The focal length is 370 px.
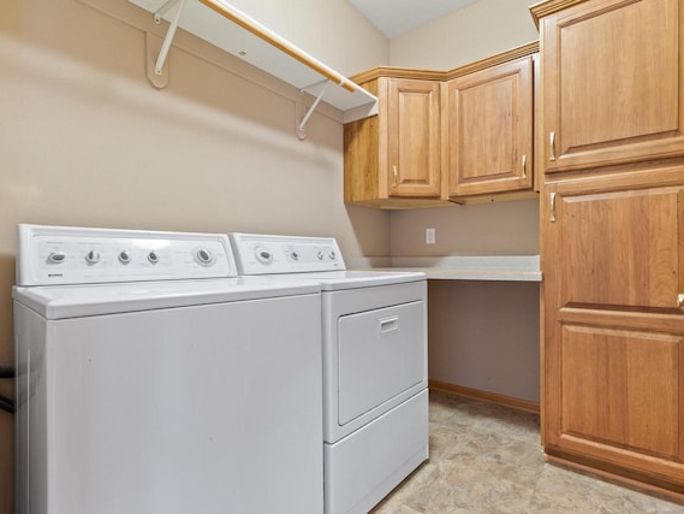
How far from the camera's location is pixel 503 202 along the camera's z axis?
7.70ft

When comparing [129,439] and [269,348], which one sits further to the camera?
[269,348]

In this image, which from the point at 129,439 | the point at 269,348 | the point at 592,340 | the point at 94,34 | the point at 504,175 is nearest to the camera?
the point at 129,439

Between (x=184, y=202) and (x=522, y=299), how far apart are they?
6.58 ft

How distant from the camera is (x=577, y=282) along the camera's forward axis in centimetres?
156

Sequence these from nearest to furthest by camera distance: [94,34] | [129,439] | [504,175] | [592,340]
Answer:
[129,439]
[94,34]
[592,340]
[504,175]

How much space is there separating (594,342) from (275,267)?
1390 millimetres

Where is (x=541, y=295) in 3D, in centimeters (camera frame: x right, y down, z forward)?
(91, 18, 168)

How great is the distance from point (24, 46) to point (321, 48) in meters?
1.48

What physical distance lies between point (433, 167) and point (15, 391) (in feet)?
6.87

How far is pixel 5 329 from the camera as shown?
114cm

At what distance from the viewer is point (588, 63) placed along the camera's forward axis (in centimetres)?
153

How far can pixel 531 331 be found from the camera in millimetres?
2299

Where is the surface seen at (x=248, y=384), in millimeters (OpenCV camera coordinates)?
(-241, 329, 970)

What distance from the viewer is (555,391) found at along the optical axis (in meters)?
1.62

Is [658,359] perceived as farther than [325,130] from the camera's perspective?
No

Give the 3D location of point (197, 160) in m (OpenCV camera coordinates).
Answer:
(-0.61, -0.41, 1.60)

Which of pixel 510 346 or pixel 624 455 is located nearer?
pixel 624 455

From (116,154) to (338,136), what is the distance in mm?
1320

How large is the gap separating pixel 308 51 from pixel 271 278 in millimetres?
1461

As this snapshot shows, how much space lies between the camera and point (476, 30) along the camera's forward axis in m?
2.41

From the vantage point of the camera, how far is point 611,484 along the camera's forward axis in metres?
1.51

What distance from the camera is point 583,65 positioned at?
1540 millimetres
